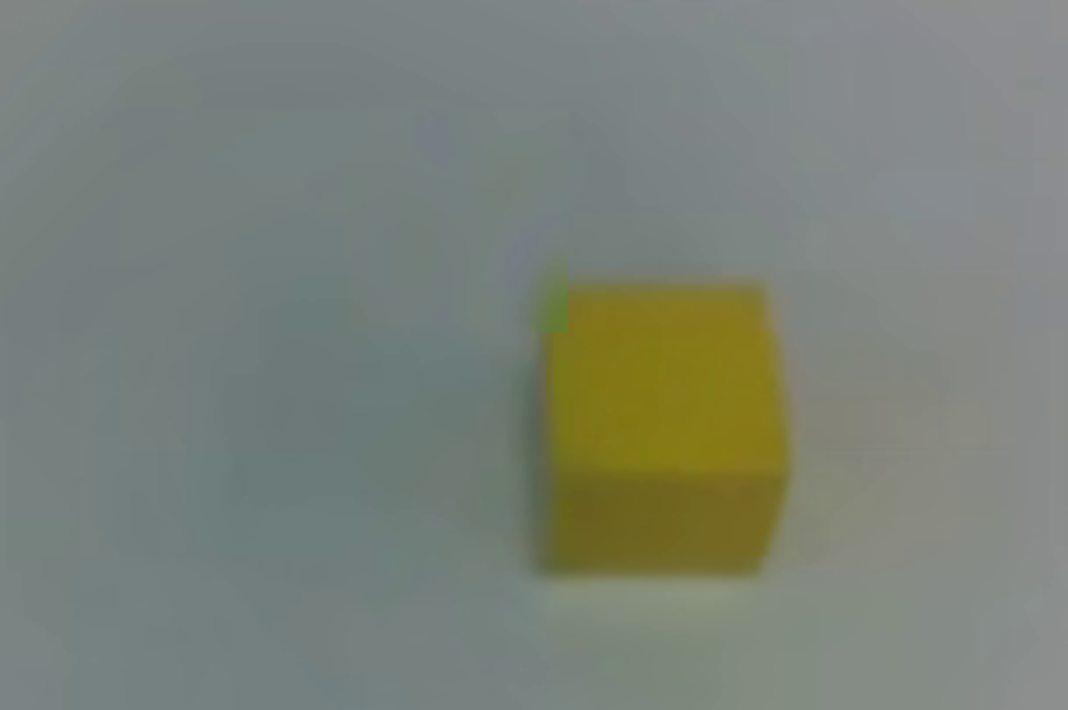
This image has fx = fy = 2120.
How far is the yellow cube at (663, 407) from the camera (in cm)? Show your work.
True span ≈ 5.2 cm
Edge pixels: (663, 285), (663, 575)
Span in pixels = 575 − 285 = 290 px
Distance from the camera = focal length × true span ÷ span in pixels = 2120 × 5.2 ÷ 290 = 38.0 cm
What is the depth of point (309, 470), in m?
0.404
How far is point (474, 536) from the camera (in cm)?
39.6
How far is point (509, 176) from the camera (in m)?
0.442
